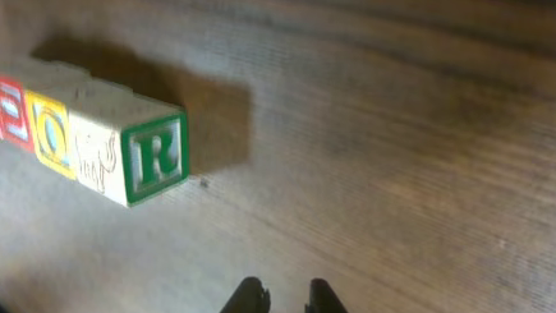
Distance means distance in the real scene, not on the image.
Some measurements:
Query: How far is the point at 150,88 from the point at 513,217? Round it.
Result: 13 centimeters
Query: How far is the point at 35,312 from the point at 467,206? Round it.
Result: 36 centimeters
Query: How far is the point at 173,307 from the point at 185,97? Round it.
Result: 11 centimeters
Query: For my depth test, please say which of the point at 513,217 and the point at 35,312 is the farther object.
Result: The point at 35,312
Query: So how far away from us is the point at 173,307 in this picture? Round it.
Result: 21 centimeters
Query: What's the depth to the point at 492,70? Round it.
Result: 9 centimeters
Query: quick q: the point at 150,88 under 10 centimeters from the cam?
Result: Nope
